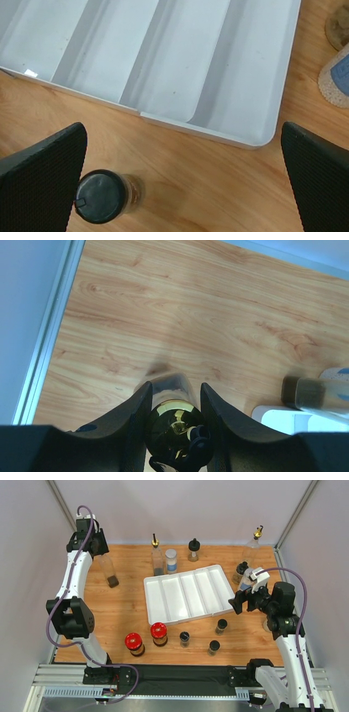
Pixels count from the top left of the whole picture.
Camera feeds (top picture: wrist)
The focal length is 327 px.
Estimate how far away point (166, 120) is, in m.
0.328
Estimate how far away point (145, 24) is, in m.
0.403
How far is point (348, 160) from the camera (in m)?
0.098
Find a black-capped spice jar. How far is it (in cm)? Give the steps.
Pixel: (99, 196)
Opposite edges: (105, 224), (114, 172)
Apparent size = sqrt((114 - 105)^2 + (224 - 172)^2) = 53 px
Physical size ≈ 3.9 cm
Distance = focal length * physical size / apparent size = 327 * 3.9 / 53 = 24.1 cm
